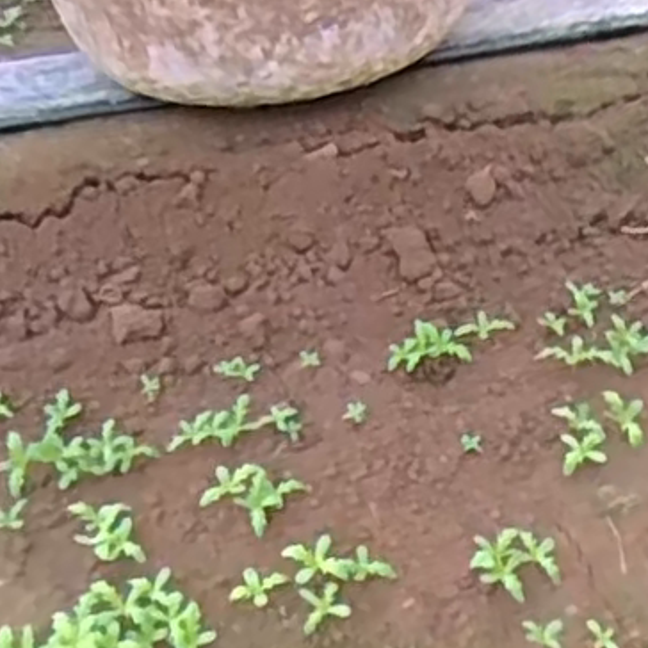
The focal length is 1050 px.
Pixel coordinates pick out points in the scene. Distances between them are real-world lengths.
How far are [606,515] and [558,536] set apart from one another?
3.3 cm

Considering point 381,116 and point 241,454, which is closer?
point 241,454

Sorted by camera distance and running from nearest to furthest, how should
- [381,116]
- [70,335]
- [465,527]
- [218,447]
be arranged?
[465,527]
[218,447]
[70,335]
[381,116]

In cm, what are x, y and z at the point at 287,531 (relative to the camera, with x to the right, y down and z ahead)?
(-1.9, 11.0, 57.1)

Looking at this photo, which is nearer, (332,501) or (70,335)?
(332,501)

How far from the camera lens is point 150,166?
74.7cm

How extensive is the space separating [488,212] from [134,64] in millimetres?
268

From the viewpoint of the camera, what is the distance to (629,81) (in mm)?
789

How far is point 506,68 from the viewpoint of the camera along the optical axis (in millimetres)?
807

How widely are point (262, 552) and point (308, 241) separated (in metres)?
0.242

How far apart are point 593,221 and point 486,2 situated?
0.268 metres

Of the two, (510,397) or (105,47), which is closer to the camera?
(510,397)

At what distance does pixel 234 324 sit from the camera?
690 mm

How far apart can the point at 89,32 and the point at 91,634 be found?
422mm

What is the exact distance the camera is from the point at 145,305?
2.306 ft

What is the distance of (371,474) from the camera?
59.5 cm

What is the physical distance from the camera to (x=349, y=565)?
53.2 centimetres

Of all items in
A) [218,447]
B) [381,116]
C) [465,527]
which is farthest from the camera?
[381,116]

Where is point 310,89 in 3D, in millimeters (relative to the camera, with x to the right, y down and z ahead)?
(-9, -166, 740)

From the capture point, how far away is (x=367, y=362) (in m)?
0.663

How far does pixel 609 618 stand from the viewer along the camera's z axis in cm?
50.6

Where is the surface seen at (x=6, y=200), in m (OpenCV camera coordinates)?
(-0.219, -0.086, 0.739)
